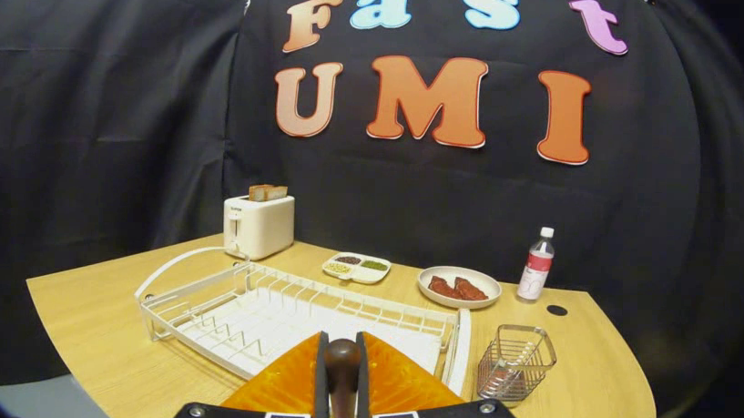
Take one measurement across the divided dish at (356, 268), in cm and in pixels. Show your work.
Real size ≈ 14.7 cm
Edges: (326, 262), (386, 274)
Size in the image = √((386 − 326)² + (274 − 262)²) = 61 px
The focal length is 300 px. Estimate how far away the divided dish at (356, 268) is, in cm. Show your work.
Depth = focal length × real size / size in the image = 300 × 14.7 / 61 = 72.3 cm
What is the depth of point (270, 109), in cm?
99.9
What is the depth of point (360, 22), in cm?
81.1
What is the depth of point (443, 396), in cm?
8.0
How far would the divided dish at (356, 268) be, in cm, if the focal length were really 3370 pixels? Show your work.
Depth = focal length × real size / size in the image = 3370 × 14.7 / 61 = 812.1 cm
